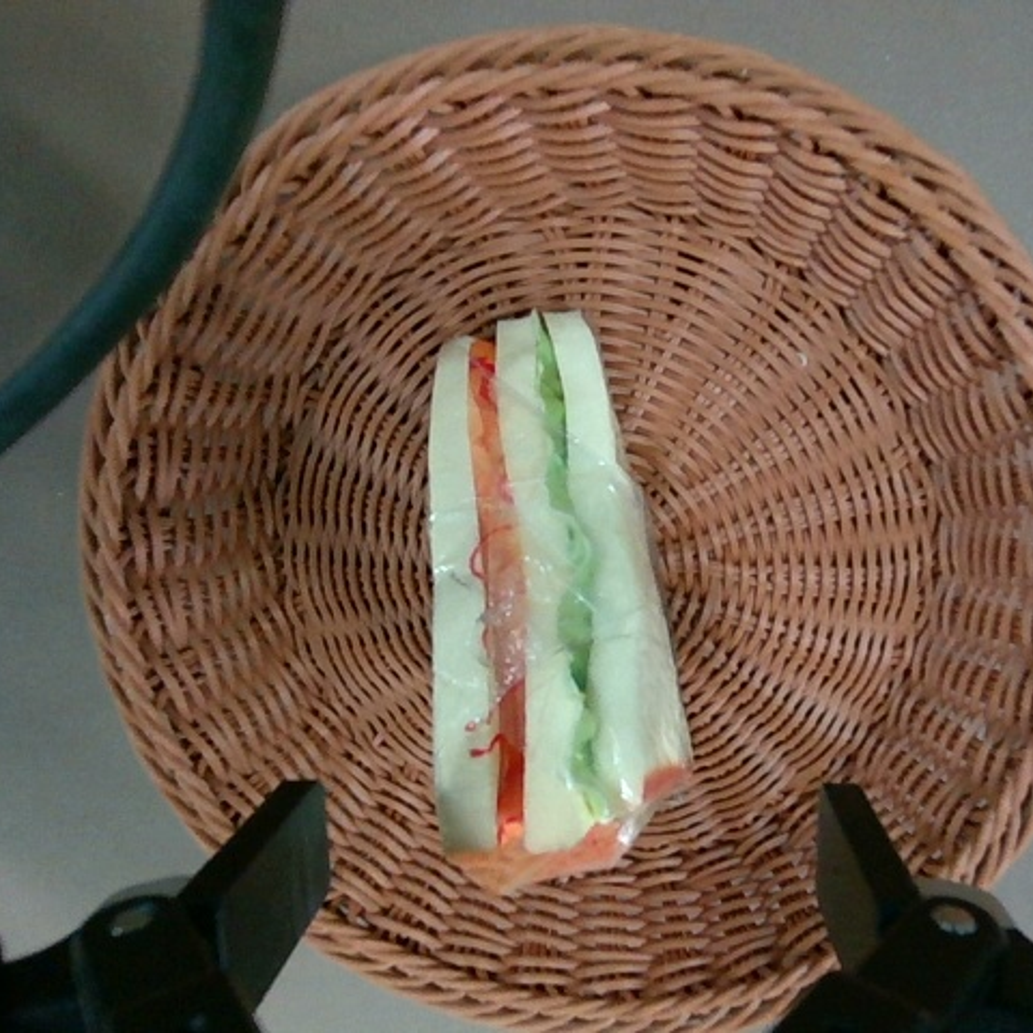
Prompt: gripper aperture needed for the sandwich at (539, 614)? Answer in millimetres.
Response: 52 millimetres

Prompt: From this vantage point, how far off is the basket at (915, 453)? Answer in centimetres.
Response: 25.7 centimetres

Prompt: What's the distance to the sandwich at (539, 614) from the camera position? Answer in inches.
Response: 7.3 inches

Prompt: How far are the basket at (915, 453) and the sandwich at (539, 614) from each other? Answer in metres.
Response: 0.135 metres

